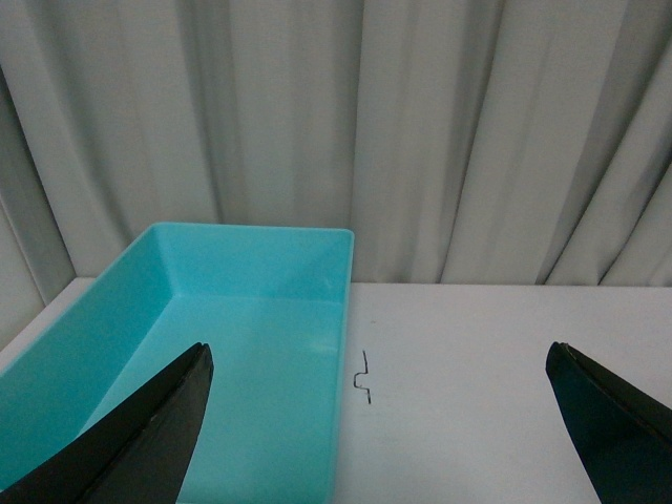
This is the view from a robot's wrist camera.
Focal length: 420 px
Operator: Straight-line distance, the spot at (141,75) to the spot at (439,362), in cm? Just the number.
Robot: 43.3
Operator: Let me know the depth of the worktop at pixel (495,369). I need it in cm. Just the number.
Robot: 44.7
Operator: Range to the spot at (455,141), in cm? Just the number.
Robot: 46.5
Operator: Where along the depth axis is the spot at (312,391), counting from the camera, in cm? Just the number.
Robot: 41.5
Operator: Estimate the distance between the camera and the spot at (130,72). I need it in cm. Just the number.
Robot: 42.8
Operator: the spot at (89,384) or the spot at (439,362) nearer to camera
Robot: spot at (89,384)
